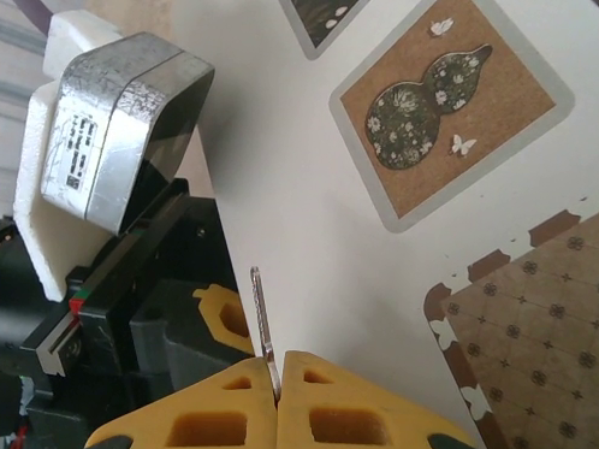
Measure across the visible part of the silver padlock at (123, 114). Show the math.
Physical size ≈ 5.0 cm
Opposite edges: (82, 218), (154, 36)
Size in the image = √((154 - 82)² + (218 - 36)²) = 196 px
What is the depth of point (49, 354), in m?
0.121
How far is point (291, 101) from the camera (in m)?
0.130
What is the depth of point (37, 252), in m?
0.125
